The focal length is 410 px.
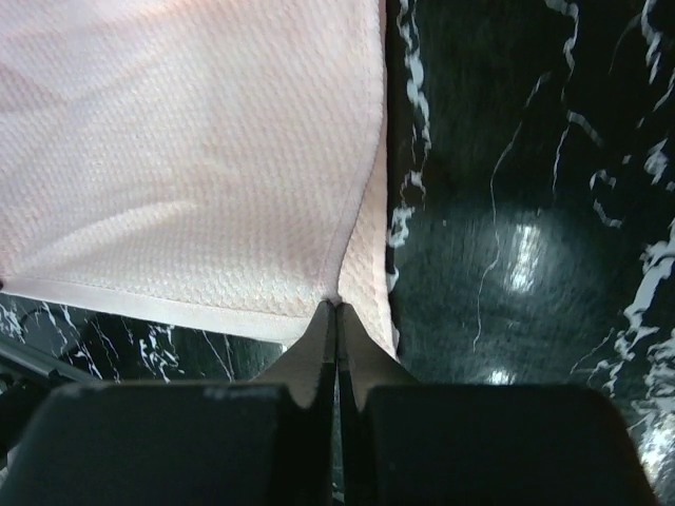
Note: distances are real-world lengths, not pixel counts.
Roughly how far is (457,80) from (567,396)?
0.15 m

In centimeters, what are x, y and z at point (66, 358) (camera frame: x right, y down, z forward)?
(-30.8, 11.4, 45.7)

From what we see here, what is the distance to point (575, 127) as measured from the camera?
0.496 ft

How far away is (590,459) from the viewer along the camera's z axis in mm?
30

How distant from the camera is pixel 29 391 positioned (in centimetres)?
50.6

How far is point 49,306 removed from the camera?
0.42m

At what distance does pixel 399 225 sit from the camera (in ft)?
0.66

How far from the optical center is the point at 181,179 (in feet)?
0.68

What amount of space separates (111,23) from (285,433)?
236mm

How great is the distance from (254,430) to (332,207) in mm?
153

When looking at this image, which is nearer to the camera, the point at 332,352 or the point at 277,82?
the point at 332,352

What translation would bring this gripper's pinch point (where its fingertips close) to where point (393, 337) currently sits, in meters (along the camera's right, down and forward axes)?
(0.031, 0.026, 0.084)

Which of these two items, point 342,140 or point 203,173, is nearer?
point 342,140

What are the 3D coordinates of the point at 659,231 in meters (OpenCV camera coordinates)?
(0.120, -0.010, 0.154)

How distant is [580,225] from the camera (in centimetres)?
16.5

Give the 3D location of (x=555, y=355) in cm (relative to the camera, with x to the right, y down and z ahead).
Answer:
(10.1, 4.7, 19.5)

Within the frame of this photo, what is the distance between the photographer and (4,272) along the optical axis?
0.823 ft

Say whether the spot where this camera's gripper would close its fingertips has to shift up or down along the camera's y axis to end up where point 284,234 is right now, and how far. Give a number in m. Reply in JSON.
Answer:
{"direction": "up", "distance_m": 0.030}

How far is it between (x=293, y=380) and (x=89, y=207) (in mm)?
206

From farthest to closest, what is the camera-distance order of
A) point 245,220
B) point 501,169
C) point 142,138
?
point 142,138 → point 245,220 → point 501,169

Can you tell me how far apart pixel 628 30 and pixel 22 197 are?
30.2cm

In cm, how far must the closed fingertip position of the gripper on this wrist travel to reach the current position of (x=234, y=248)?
6.5

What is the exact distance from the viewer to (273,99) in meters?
0.18

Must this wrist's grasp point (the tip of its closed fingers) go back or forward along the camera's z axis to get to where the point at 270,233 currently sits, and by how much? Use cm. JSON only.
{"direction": "forward", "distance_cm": 3.6}

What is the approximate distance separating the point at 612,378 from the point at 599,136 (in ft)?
0.36

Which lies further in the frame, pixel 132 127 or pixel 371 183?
pixel 132 127

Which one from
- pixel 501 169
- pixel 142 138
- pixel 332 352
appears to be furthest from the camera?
pixel 142 138
